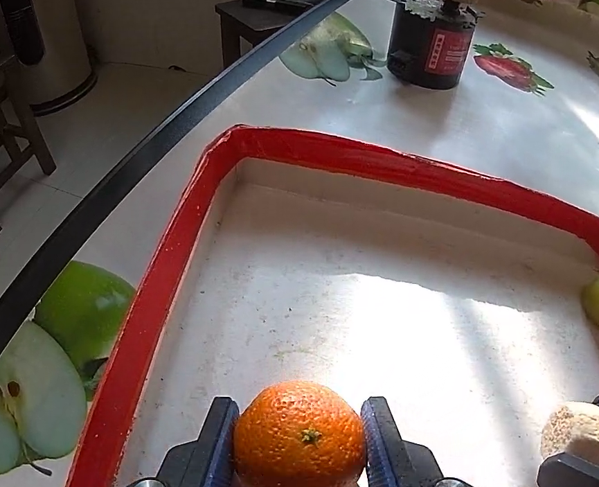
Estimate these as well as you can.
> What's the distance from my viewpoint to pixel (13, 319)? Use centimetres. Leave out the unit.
13.4
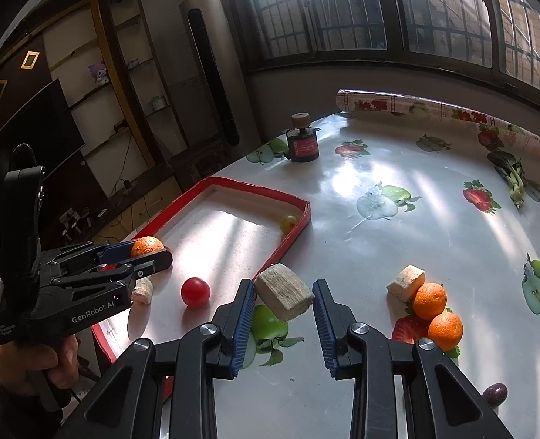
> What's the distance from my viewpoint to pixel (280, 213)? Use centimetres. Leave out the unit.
31.8
